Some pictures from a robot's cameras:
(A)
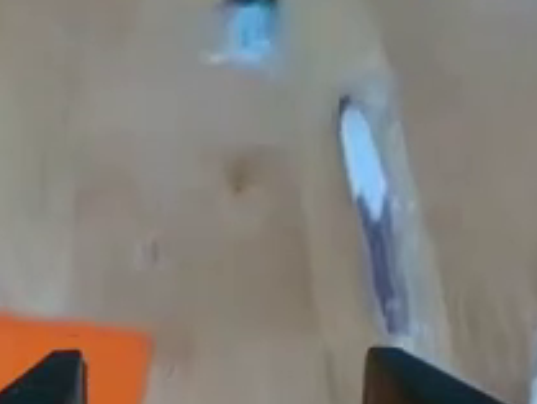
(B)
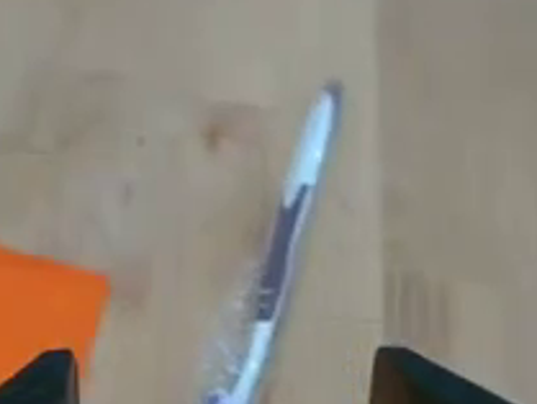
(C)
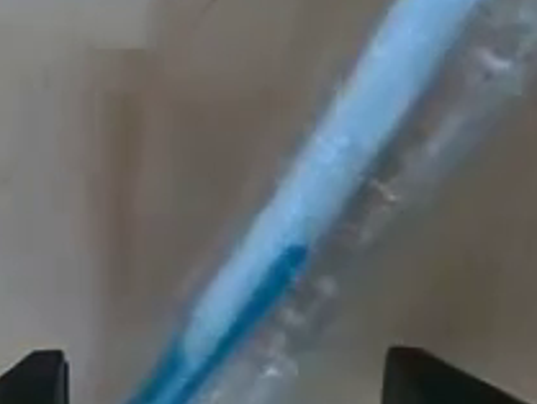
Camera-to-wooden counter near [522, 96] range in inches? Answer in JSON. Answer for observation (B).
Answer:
{"result_in": 15.6}
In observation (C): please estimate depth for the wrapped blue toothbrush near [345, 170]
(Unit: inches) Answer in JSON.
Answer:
{"result_in": 4.1}
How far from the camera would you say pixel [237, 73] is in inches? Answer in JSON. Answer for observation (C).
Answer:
{"result_in": 4.0}
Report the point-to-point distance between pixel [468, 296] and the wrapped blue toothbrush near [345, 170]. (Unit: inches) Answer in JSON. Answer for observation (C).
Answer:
{"result_in": 0.9}
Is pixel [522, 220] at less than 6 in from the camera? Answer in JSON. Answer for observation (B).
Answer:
{"result": false}
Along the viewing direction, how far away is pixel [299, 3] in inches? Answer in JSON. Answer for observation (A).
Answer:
{"result_in": 16.4}
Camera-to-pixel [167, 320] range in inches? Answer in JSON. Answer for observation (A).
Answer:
{"result_in": 12.0}
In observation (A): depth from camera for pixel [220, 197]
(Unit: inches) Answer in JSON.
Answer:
{"result_in": 13.4}
